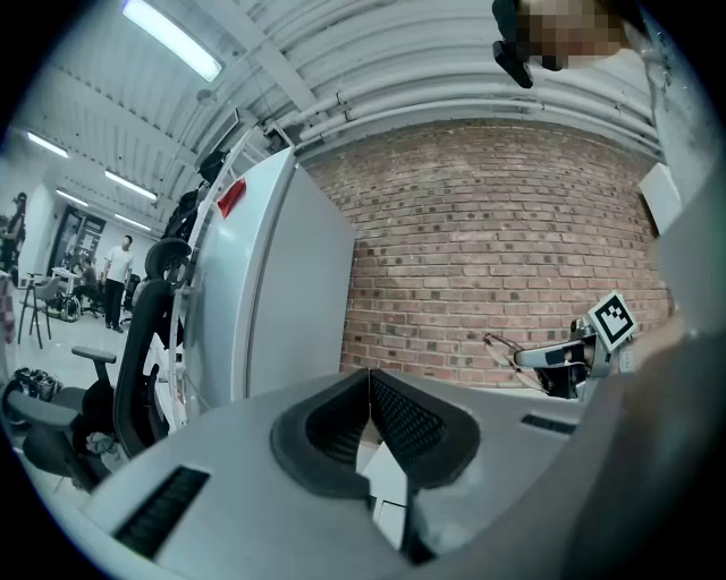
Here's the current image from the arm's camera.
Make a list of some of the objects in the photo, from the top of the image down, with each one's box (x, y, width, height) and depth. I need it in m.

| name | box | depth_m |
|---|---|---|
| white cabinet | [185, 150, 170, 262] | 0.428 |
| red object | [218, 178, 28, 41] | 0.490 |

